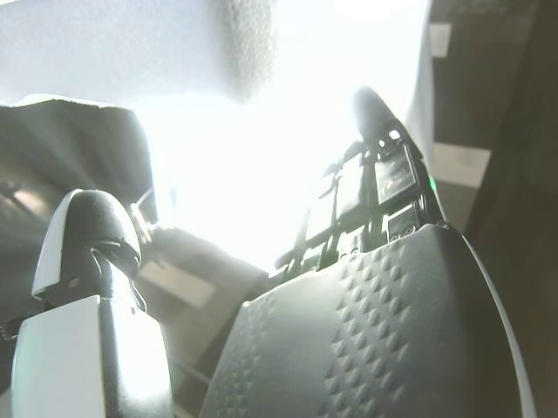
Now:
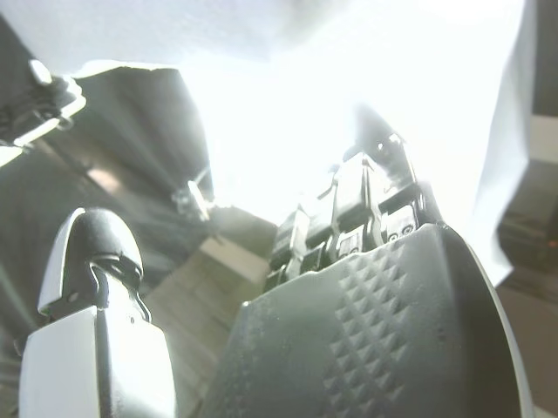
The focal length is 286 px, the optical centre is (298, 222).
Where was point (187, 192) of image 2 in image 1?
[128, 216]
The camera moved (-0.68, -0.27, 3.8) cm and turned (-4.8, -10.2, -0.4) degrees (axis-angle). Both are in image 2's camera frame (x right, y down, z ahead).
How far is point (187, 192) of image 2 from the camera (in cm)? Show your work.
In image 1: (128, 216)
Lens distortion: small
With the camera's turn undone = (128, 216) rotated by (4.8, 10.2, 0.4) degrees = (190, 192)
Parallax in x = 190 - 187 = 3 px, too small to triangulate
Depth by eye ≈ 50.3 cm
